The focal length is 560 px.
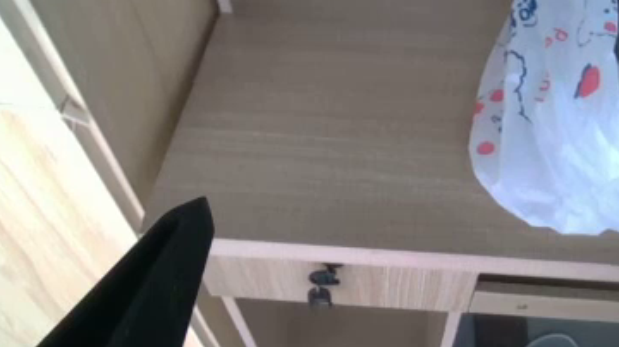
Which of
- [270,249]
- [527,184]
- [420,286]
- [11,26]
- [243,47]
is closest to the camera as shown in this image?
[11,26]

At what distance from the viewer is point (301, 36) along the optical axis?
2.213 feet

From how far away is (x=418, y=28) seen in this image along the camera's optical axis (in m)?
0.674

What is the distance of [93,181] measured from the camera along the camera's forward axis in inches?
20.73

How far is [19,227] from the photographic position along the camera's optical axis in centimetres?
62.1

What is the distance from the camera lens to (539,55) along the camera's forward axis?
0.486 m

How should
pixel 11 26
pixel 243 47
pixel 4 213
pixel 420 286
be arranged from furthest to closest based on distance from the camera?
pixel 243 47 → pixel 4 213 → pixel 420 286 → pixel 11 26

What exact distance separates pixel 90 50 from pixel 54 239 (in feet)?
0.794

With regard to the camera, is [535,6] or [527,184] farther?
[535,6]

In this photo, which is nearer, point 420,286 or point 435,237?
point 435,237

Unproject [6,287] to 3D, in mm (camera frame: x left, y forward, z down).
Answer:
(379, 753, 146)

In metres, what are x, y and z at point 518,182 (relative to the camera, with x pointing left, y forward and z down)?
(-0.170, 0.463, 0.008)

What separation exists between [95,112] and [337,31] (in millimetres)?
296

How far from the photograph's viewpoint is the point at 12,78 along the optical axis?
1.454 feet

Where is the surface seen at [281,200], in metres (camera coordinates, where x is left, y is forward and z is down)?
(0.026, 0.522, 0.025)

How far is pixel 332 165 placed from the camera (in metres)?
0.545

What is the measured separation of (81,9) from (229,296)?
335 mm

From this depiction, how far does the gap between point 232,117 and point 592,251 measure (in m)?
0.361

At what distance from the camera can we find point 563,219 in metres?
0.444

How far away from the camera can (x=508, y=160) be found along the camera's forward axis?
475 mm

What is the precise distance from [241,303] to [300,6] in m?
0.360

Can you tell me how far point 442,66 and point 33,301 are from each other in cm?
59.4

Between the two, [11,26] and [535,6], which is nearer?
[11,26]
